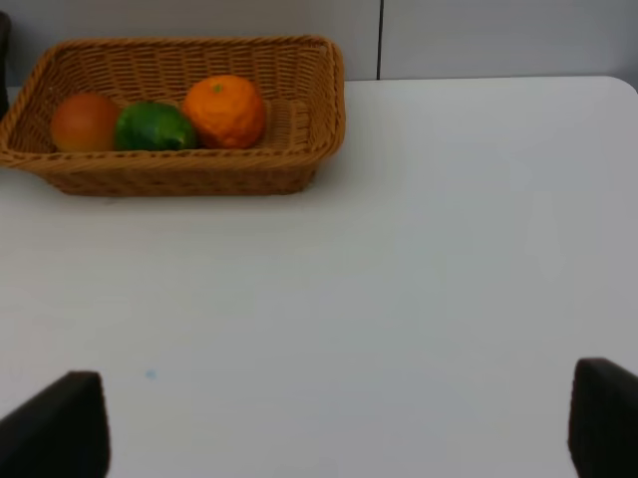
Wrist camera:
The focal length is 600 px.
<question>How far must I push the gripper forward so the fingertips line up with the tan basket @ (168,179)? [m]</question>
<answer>0.407</answer>
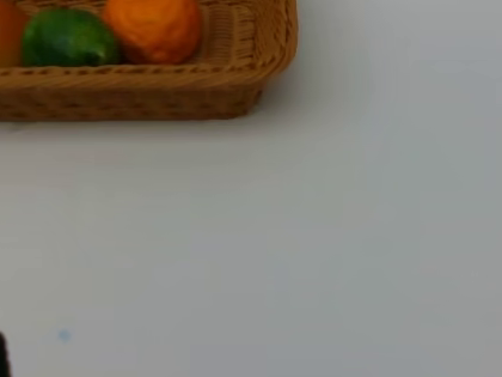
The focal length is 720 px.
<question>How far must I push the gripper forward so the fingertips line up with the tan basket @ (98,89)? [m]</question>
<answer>0.381</answer>
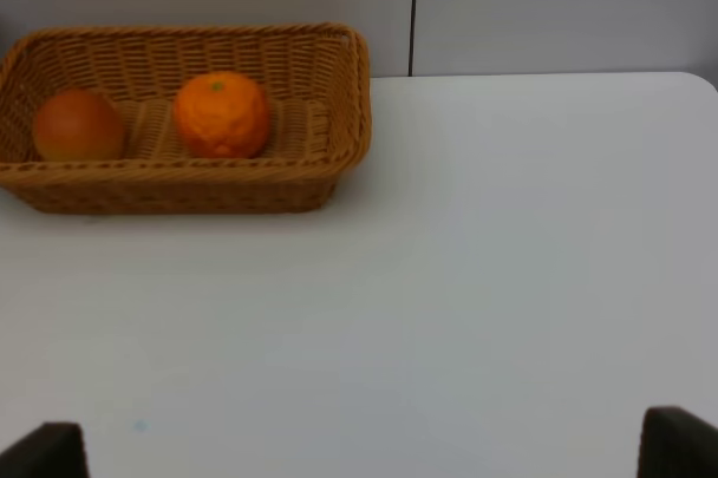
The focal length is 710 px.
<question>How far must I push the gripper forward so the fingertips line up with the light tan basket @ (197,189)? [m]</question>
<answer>0.403</answer>
